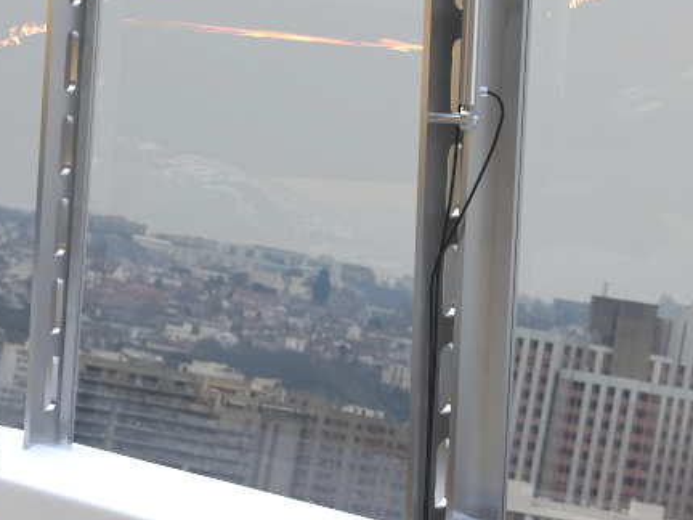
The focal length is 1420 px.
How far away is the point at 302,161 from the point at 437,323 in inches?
31.6

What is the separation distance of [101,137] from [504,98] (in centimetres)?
161

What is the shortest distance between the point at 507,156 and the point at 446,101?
0.85 ft

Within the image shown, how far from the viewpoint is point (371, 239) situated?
177 inches

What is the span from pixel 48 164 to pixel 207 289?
701mm

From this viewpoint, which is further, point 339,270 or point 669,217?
point 339,270

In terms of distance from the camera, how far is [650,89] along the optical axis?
3947 millimetres

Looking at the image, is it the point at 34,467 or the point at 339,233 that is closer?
the point at 339,233

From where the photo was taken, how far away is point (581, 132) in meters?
4.07

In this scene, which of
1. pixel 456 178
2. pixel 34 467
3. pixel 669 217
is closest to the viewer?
pixel 669 217

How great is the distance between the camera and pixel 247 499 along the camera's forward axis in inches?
182

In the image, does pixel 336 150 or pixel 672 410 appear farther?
pixel 336 150

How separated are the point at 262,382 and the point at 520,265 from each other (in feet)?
3.48

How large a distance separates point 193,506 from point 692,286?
1721 millimetres

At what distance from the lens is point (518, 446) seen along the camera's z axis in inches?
170

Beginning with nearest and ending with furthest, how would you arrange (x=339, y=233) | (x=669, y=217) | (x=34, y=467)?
(x=669, y=217) → (x=339, y=233) → (x=34, y=467)

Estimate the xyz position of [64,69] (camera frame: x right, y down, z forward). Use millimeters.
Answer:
(-1004, -678, 5036)

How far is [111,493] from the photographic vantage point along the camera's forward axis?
15.3ft

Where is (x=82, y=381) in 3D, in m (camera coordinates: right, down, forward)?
(-0.99, 0.45, 5.27)

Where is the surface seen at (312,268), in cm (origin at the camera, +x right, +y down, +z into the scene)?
(-11, 3, 463)

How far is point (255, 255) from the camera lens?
475 cm

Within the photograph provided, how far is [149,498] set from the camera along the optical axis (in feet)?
15.2

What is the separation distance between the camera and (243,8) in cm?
464
